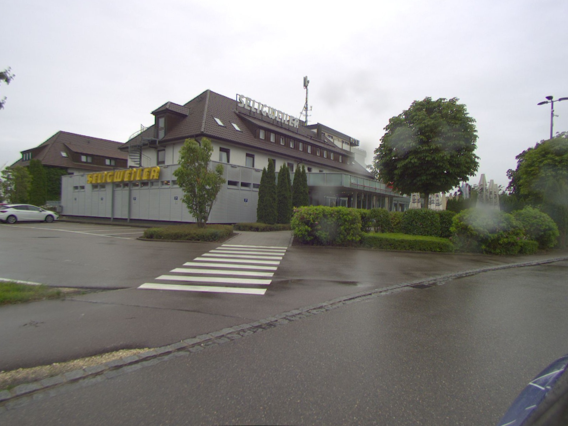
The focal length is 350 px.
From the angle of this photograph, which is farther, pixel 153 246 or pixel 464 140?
pixel 464 140

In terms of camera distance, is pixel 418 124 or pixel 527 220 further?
pixel 418 124

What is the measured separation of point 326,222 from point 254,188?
36.3ft

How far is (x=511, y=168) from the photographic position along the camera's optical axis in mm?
36888

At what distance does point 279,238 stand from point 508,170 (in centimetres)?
3173

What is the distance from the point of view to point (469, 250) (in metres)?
13.5

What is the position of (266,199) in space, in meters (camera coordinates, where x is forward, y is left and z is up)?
(19.87, 1.00, 0.73)

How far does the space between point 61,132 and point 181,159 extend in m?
47.4

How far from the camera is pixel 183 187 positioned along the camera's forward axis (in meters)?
15.4

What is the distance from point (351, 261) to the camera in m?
9.99

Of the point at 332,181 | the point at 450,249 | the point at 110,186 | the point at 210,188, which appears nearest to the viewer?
the point at 450,249

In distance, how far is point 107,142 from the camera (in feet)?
185

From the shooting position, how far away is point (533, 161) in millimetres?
25860

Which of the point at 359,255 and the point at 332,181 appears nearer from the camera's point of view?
the point at 359,255

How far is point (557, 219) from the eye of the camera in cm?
1639

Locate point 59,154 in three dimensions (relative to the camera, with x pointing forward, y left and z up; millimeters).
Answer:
(46610, 31172, 7819)

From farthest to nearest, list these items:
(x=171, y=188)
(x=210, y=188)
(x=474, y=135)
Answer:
(x=171, y=188) > (x=474, y=135) > (x=210, y=188)

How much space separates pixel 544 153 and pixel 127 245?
89.9ft

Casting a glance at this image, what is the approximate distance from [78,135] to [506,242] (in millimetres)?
57598

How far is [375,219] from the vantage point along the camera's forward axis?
53.2ft

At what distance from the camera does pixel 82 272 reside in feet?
23.8

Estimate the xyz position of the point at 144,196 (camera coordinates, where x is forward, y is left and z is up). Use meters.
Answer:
(24.03, 9.78, 1.12)

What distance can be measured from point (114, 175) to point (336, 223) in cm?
1973
